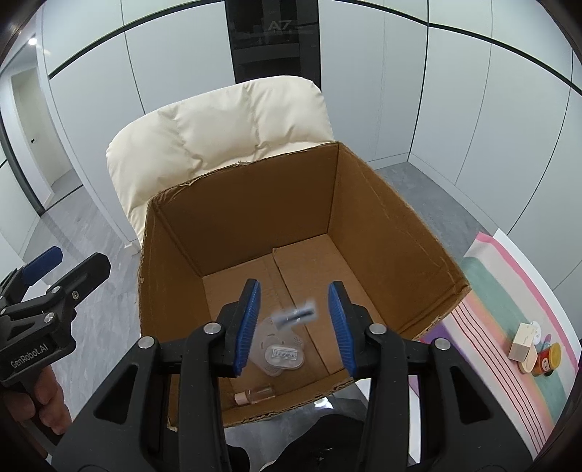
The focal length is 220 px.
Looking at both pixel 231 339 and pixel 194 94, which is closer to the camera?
pixel 231 339

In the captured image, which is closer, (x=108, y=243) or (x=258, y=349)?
(x=258, y=349)

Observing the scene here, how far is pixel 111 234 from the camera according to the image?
1.157 meters

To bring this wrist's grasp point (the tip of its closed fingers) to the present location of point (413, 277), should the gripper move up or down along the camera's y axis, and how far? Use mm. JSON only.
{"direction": "down", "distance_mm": 27}

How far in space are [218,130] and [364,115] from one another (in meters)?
0.927

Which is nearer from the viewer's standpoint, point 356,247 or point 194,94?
point 356,247

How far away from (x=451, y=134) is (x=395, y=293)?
125.2 centimetres

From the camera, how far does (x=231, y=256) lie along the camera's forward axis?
1.355 ft

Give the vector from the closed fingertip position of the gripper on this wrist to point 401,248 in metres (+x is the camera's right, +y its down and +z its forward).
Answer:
(0.142, -0.011, 0.138)

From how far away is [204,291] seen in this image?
0.405 m

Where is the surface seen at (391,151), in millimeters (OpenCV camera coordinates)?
(665, -517, 1326)

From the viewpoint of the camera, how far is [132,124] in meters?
0.344

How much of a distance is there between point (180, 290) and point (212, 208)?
0.131 meters

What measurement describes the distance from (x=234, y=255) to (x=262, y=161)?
19.7cm

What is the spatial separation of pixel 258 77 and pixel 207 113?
0.496 m

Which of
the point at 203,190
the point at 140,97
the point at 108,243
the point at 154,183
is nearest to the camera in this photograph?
the point at 203,190

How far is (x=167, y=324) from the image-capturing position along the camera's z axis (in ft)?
0.667

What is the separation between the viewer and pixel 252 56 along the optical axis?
66.9cm

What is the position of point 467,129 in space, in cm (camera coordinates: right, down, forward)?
(98.9, -56.0, 87.0)

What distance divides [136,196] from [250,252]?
10.10 inches

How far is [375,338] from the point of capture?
68mm

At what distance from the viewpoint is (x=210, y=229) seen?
0.343 m

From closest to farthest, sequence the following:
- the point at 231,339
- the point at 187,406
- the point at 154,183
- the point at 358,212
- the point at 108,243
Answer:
1. the point at 187,406
2. the point at 231,339
3. the point at 358,212
4. the point at 154,183
5. the point at 108,243

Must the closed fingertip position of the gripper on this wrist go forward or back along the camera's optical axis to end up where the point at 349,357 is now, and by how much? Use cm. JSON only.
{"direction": "back", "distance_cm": 6.1}

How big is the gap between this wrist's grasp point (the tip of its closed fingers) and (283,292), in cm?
28.1

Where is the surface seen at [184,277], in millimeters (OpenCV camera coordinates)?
(-171, 79, 322)

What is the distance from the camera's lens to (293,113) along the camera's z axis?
45.3 cm
